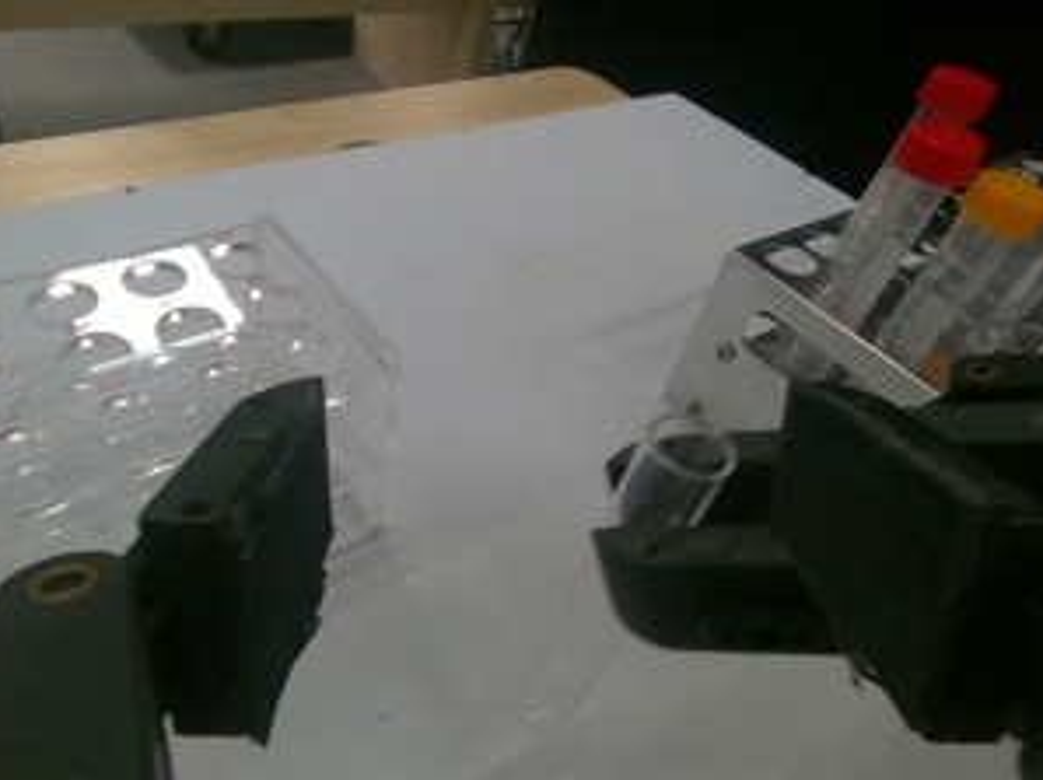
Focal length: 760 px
sensor-to-red cap near x=943, y=148 distance: 20.9 cm
the red cap near x=943, y=148 est. width: 2.1 cm
